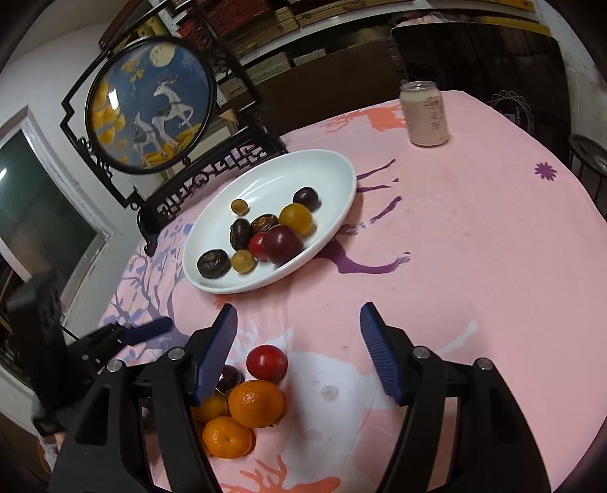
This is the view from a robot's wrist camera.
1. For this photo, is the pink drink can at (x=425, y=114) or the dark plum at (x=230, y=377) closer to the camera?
the dark plum
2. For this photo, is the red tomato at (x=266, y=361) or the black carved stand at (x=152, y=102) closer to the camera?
the red tomato
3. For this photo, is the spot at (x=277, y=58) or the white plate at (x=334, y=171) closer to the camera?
the white plate at (x=334, y=171)
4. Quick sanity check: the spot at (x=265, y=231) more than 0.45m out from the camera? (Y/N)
N
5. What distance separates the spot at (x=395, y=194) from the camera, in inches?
9.6in
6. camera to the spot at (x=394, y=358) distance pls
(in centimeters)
7.0cm
